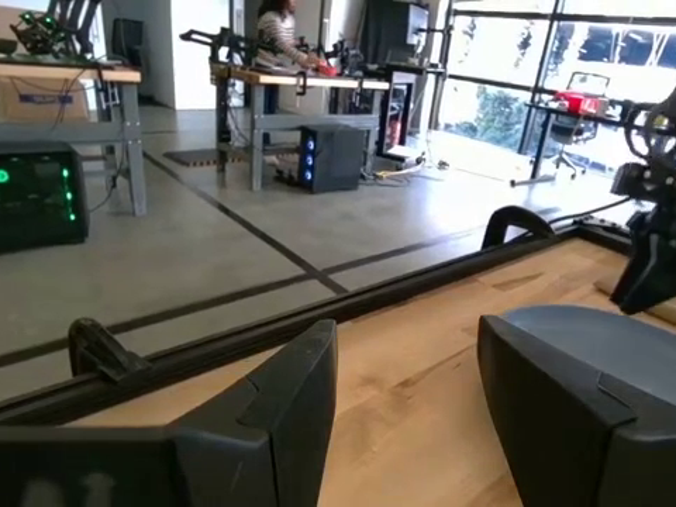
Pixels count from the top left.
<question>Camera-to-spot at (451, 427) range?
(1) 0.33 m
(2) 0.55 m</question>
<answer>(1) 0.33 m</answer>
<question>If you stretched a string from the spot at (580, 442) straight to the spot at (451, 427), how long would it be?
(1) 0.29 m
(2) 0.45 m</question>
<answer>(1) 0.29 m</answer>
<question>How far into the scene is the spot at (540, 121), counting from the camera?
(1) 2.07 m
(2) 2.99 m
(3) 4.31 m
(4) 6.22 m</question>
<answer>(3) 4.31 m</answer>
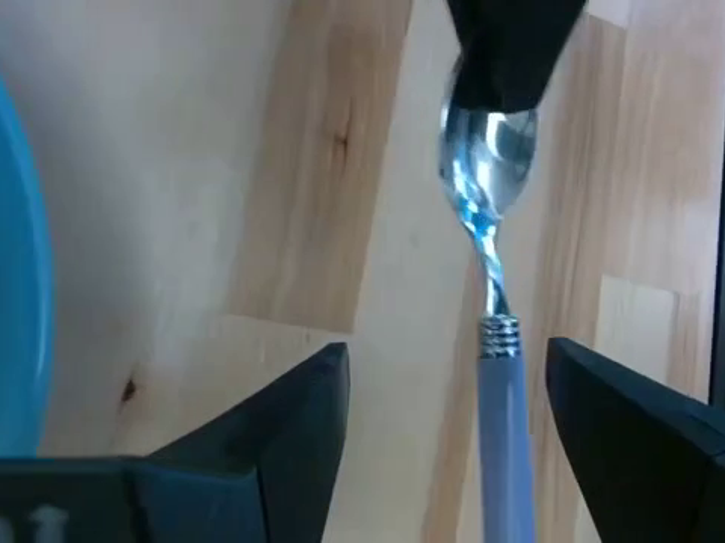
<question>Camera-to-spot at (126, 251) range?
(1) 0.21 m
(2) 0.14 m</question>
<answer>(2) 0.14 m</answer>
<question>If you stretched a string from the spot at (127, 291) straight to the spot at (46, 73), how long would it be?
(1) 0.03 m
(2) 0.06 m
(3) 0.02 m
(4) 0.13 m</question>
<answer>(2) 0.06 m</answer>
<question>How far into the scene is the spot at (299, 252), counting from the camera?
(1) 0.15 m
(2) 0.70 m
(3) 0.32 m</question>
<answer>(1) 0.15 m</answer>
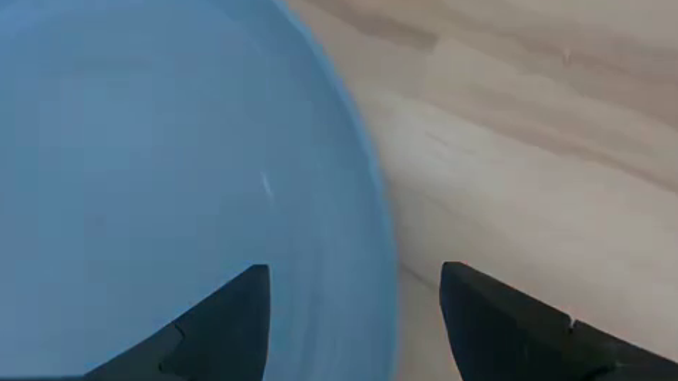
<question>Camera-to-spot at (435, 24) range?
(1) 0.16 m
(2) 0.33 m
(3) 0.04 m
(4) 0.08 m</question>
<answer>(1) 0.16 m</answer>
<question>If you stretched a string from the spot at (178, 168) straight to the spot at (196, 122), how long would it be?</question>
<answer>0.02 m</answer>
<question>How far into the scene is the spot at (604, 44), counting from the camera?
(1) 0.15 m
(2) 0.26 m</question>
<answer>(1) 0.15 m</answer>
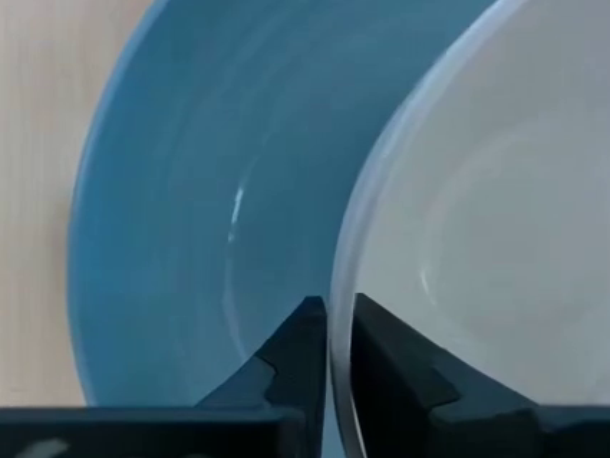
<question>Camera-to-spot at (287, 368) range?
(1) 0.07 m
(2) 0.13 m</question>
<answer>(1) 0.07 m</answer>
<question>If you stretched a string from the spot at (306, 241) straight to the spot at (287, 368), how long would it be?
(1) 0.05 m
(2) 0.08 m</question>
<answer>(2) 0.08 m</answer>
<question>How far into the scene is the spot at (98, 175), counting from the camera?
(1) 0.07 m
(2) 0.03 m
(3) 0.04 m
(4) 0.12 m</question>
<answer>(4) 0.12 m</answer>
